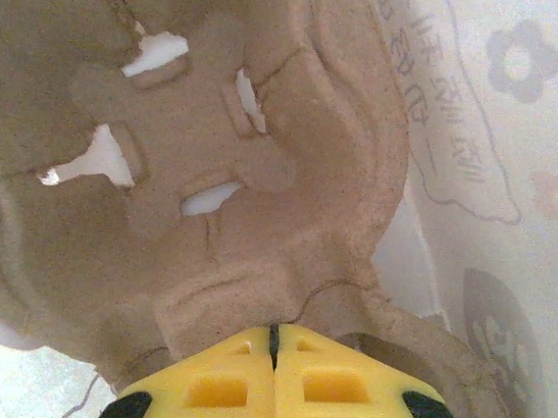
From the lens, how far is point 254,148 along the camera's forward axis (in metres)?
0.12

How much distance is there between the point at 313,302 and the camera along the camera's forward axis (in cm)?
10.3

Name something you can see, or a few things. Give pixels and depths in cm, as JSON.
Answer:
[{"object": "brown moulded pulp cup carrier", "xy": [194, 157], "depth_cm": 12.3}]

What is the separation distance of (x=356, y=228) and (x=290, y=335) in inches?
1.25

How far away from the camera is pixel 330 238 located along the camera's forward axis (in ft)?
0.33

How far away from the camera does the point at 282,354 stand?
7.6cm

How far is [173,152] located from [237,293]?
0.164 ft

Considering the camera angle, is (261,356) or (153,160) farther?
(153,160)

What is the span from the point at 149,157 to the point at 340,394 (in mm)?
86

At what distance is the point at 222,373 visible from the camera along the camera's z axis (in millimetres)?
70

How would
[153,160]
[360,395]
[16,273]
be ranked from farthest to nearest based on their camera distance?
1. [153,160]
2. [16,273]
3. [360,395]

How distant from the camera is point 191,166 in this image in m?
0.12

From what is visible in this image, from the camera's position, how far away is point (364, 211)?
0.10 metres

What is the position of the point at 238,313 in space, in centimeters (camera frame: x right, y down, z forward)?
(-1.0, 2.5, 9.8)

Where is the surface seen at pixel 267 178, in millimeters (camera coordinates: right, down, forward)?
(-4, -9, 125)

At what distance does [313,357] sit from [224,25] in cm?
9.3

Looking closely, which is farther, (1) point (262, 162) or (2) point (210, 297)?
(1) point (262, 162)

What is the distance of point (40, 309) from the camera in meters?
0.10
